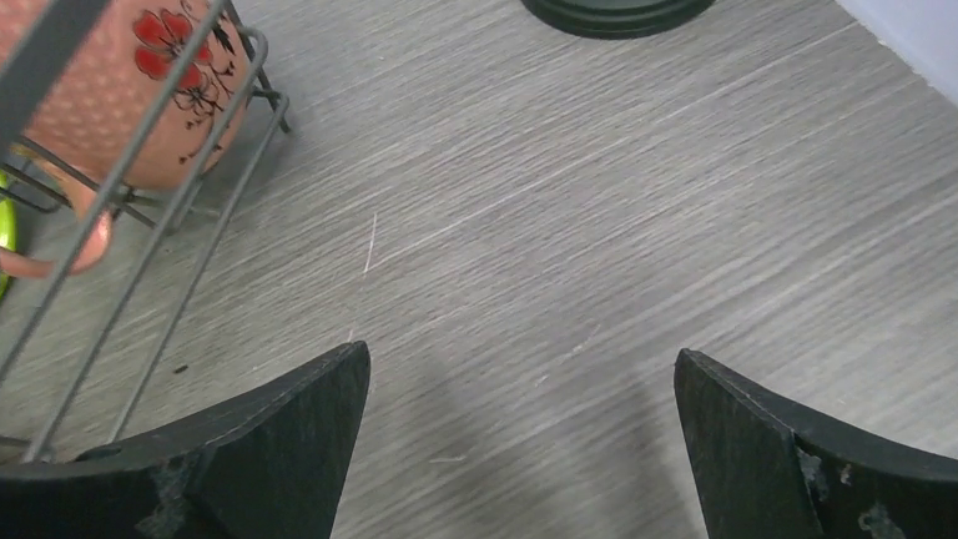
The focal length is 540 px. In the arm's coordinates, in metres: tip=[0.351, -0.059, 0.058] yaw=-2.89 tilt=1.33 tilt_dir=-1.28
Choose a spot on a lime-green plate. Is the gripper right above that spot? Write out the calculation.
Lime-green plate: pixel (5, 208)
Going straight down, the gripper lands at: (537, 403)
Gap right in the picture ~ -0.233 m
Gap up in the picture ~ 0.087 m
Picture right, in the arm's axes = (cos(yaw), sin(yaw)) = (cos(-2.89), sin(-2.89)) = (-0.969, -0.249)
Picture up, in the arm's axes = (-sin(yaw), cos(yaw)) = (0.249, -0.969)
Move = gap right * picture right + gap up * picture up = -0.233 * (-0.969, -0.249) + 0.087 * (0.249, -0.969) = (0.247, -0.026) m
Target = tip + move = (0.351, -0.059) + (0.247, -0.026) = (0.598, -0.085) m
Length of the move = sqrt(0.247**2 + (-0.026)**2) = 0.248 m
Lined up (within 0.02 m)? 0.248 >= 0.02, so no
